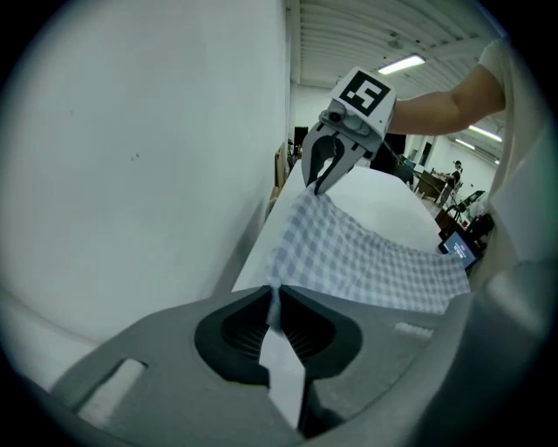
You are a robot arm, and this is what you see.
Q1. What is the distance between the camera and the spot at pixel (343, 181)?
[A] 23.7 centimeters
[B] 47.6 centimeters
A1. B

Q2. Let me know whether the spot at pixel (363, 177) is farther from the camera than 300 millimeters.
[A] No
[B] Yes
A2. B

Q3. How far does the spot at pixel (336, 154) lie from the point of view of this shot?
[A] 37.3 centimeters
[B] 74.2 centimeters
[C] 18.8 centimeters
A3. C

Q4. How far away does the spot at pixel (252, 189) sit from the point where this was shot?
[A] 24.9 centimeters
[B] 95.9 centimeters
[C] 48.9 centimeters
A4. C

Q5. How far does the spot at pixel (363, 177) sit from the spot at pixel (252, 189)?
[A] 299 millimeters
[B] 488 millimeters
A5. B

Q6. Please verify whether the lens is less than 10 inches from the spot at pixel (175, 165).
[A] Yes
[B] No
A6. A

